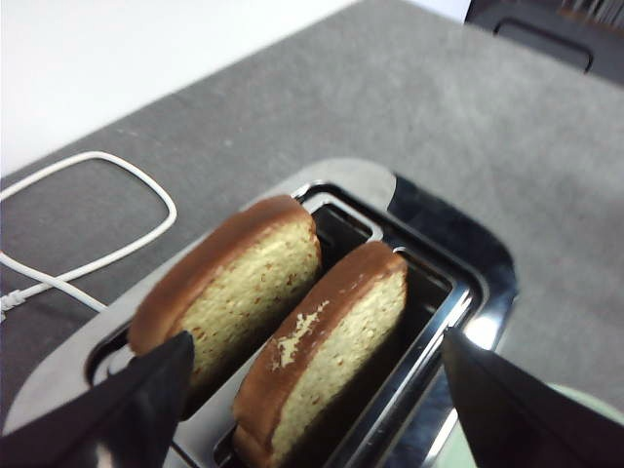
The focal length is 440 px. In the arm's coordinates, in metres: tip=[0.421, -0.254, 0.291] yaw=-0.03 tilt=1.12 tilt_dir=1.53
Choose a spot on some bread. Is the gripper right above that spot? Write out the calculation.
Bread: at (334, 331)
Going straight down, the gripper lands at: (315, 459)
Offset right in the picture ≈ 0.005 m
Offset up in the picture ≈ 0.026 m
Picture right, in the arm's axes = (cos(yaw), sin(yaw)) = (cos(-0.03), sin(-0.03)) = (1.000, -0.030)
Picture up, in the arm's axes = (-sin(yaw), cos(yaw)) = (0.030, 1.000)
Move = offset right × picture right + offset up × picture up = 0.005 × (1.000, -0.030) + 0.026 × (0.030, 1.000) = (0.006, 0.026) m
New position = tip + move = (0.421, -0.254) + (0.006, 0.026) = (0.427, -0.228) m
Length of the move = √(0.006² + 0.026²) = 0.027 m
Lined up (within 0.02 m)? 0.027 ≥ 0.02, so no
